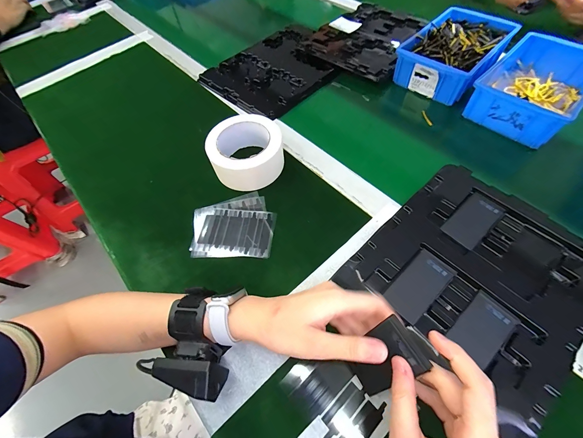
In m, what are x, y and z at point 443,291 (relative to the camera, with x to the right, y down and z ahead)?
(0.176, 0.083, 0.302)

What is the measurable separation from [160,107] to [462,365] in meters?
0.835

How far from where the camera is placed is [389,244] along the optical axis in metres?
0.334

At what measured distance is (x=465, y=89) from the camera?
453 millimetres

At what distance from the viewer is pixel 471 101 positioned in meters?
0.431

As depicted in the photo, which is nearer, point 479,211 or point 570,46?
point 479,211

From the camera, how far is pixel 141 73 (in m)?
0.694

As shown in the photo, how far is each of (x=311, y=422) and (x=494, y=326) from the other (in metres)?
0.216

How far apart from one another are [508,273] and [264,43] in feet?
2.157

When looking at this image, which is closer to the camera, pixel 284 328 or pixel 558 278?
pixel 284 328

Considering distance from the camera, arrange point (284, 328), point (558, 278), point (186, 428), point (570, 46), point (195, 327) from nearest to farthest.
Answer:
1. point (284, 328)
2. point (195, 327)
3. point (558, 278)
4. point (186, 428)
5. point (570, 46)

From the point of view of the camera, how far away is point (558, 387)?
0.248 m

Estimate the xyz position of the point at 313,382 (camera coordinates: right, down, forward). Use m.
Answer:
(0.023, 0.170, 0.271)

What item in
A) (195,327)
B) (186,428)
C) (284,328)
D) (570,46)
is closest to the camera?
(284,328)

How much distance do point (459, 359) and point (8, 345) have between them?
36.5cm

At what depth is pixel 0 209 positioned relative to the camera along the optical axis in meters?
1.137

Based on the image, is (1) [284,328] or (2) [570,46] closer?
(1) [284,328]

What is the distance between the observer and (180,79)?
2.336 feet

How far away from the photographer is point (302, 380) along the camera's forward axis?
0.272 m

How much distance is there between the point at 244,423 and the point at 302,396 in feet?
0.205

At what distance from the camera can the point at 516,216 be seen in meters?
0.350

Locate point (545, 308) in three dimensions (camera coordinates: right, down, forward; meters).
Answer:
(0.275, 0.096, 0.284)

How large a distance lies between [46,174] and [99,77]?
98.6cm
